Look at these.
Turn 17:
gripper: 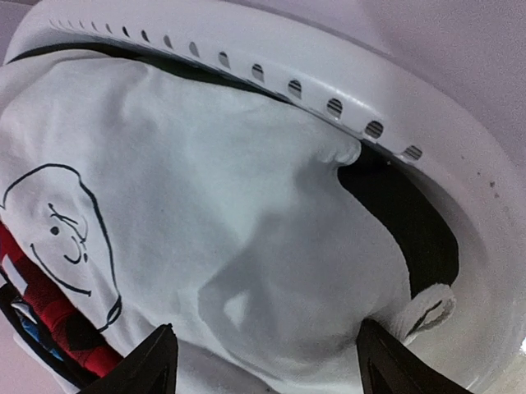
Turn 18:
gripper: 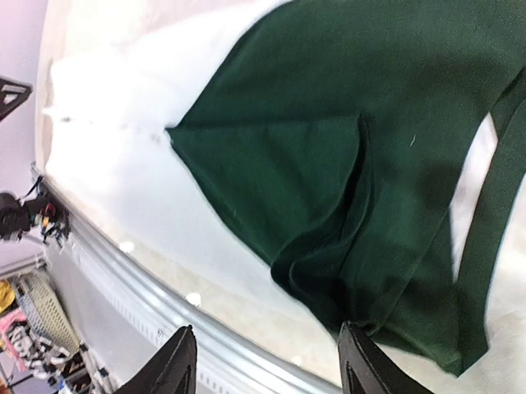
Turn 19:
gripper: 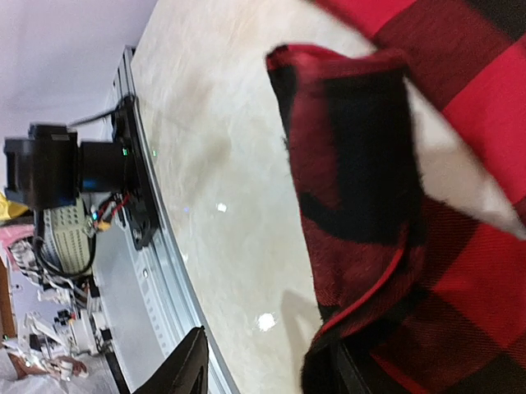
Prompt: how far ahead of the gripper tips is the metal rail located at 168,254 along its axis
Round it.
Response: 14 cm.

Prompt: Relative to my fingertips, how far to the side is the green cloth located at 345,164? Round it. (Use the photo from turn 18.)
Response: 5 cm to the right.

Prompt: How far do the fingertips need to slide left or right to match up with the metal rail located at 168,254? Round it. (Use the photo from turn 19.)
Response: 9 cm to the left.

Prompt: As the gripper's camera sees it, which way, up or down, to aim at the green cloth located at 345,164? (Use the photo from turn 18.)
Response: Up.

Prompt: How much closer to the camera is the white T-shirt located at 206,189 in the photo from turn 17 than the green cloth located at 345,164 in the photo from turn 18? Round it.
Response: 6 cm.

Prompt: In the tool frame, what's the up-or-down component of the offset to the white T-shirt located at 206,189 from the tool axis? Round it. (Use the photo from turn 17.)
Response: 4 cm up.

